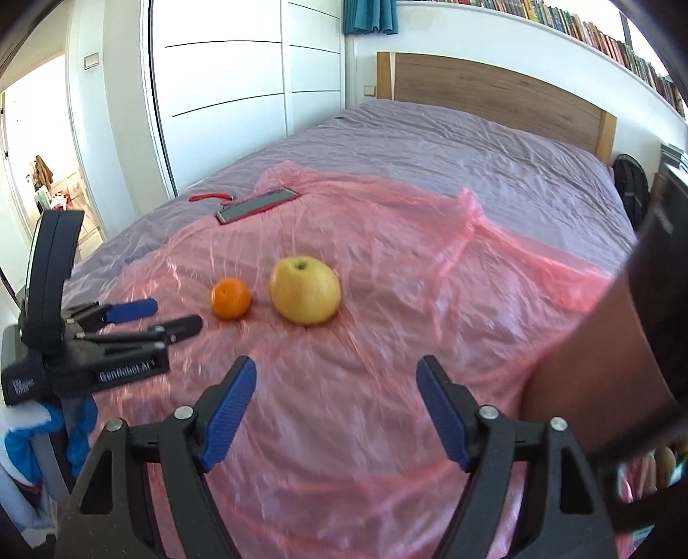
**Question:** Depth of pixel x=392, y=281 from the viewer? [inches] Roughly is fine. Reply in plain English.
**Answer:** Looks like 11 inches.

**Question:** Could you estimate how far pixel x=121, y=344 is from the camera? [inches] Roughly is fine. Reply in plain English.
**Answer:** About 5 inches from the camera.

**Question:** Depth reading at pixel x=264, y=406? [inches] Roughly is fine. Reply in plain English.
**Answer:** I'd estimate 8 inches.

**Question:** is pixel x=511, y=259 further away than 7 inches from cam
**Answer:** Yes.

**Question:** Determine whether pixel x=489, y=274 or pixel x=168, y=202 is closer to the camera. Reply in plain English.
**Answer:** Pixel x=489, y=274.

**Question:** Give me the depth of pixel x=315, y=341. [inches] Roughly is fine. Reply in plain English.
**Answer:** Maybe 10 inches.

